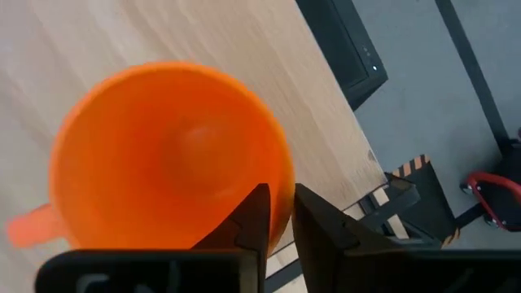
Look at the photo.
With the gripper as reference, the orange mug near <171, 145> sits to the left.
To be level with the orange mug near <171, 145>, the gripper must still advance 31 mm.
